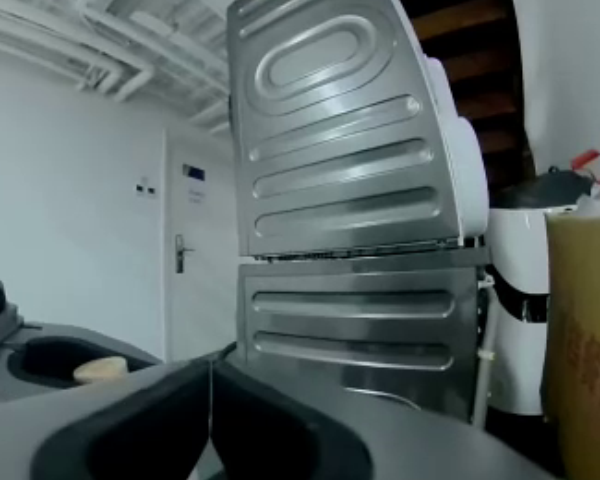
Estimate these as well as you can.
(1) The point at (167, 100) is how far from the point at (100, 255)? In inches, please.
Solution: 60.9 inches
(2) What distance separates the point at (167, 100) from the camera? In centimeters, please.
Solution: 215.5 centimeters
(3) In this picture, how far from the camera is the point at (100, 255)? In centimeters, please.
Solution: 152.8 centimeters
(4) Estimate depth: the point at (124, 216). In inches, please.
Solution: 67.6 inches
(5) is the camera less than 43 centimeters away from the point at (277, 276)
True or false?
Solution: false
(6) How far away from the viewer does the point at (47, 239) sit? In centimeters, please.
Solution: 120.4 centimeters
